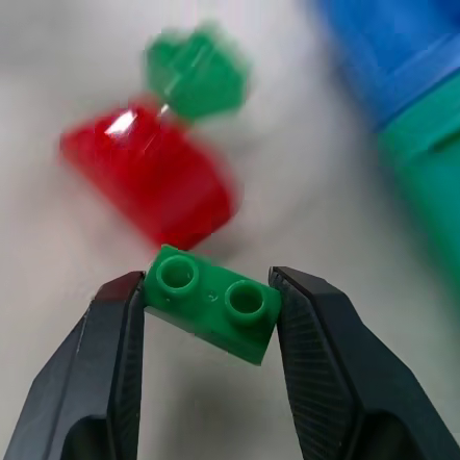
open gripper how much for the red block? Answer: 30 mm
